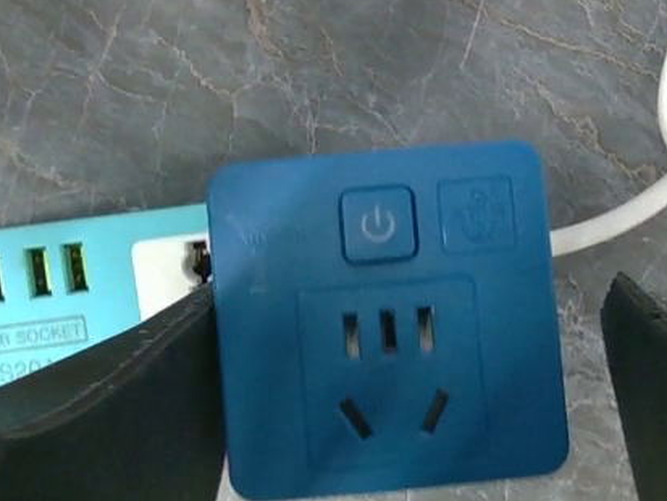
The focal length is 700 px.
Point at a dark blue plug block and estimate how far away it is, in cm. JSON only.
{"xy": [386, 290], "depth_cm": 11.9}
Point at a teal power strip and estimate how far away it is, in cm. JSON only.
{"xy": [15, 293], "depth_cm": 17.7}
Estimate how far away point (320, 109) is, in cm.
20.8
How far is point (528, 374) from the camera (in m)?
0.120
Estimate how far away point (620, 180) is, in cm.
21.1
